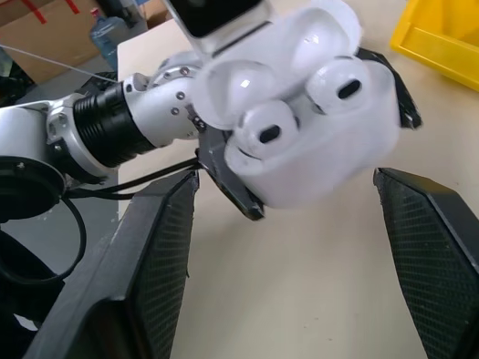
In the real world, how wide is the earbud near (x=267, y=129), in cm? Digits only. 2.1
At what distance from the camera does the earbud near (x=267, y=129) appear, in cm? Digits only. 11.3
